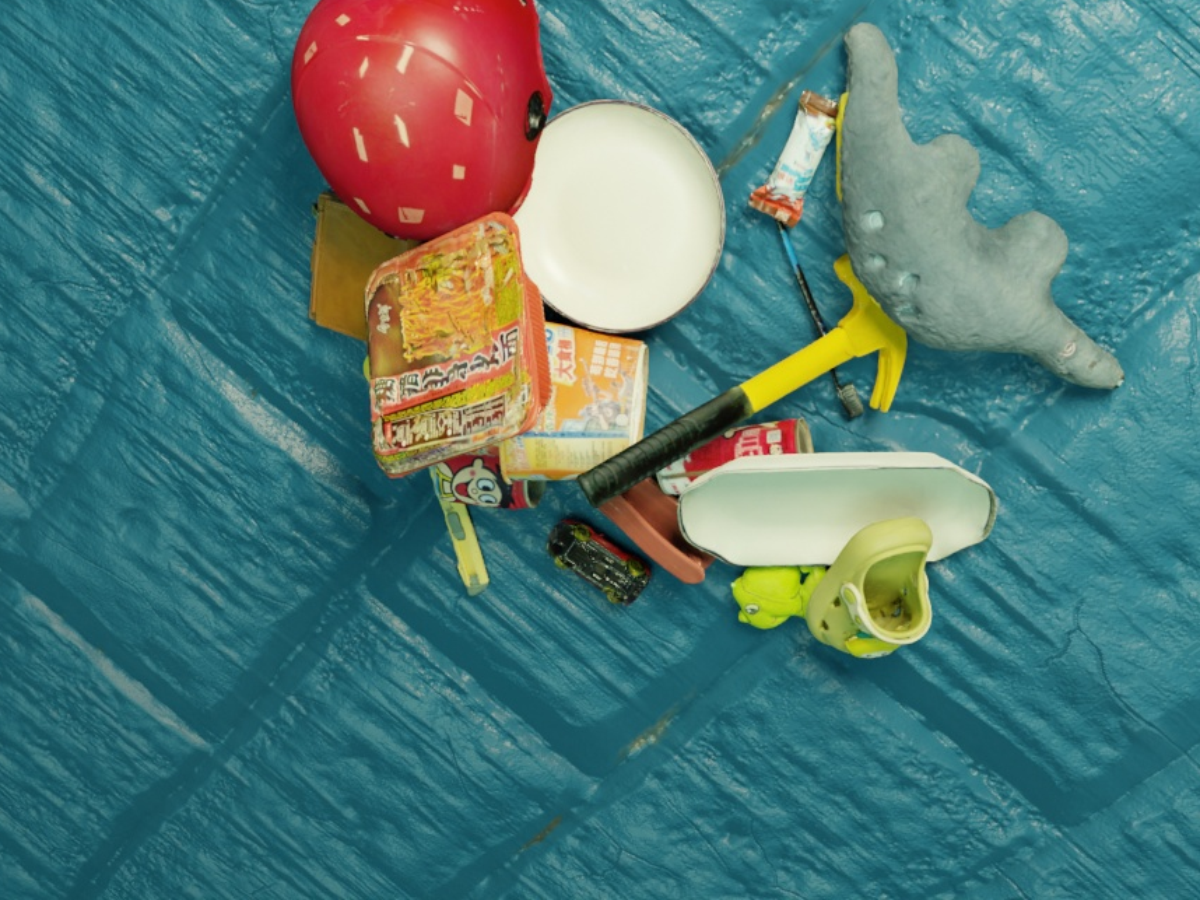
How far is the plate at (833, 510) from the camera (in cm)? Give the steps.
Edge pixels: (678, 512), (997, 502)
True span parallel to the image plane ≈ 27.4 cm
Span in the image = √((997 − 678)² + (512 − 502)²) = 319 px
Focal length ≈ 1280 px
Depth = focal length × true span / span in the image = 1280 × 27.4 / 319 = 109.9 cm
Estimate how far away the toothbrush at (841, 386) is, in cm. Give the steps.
Edge pixels: (776, 226), (860, 416)
True span parallel to the image plane ≈ 17.5 cm
Span in the image = √((860 − 776)² + (416 − 226)²) = 208 px
Depth = focal length × true span / span in the image = 1280 × 17.5 / 208 = 107.7 cm
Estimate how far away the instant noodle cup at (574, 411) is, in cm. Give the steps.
Edge pixels: (563, 324), (563, 479)
True span parallel to the image plane ≈ 13.5 cm
Span in the image = 479 − 324 = 155 px
Depth = focal length × true span / span in the image = 1280 × 13.5 / 155 = 111.5 cm
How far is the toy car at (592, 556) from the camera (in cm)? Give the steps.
Edge pixels: (551, 529), (642, 590)
True span parallel to the image plane ≈ 10.6 cm
Span in the image = √((642 − 551)² + (590 − 529)²) = 110 px
Depth = focal length × true span / span in the image = 1280 × 10.6 / 110 = 123.3 cm
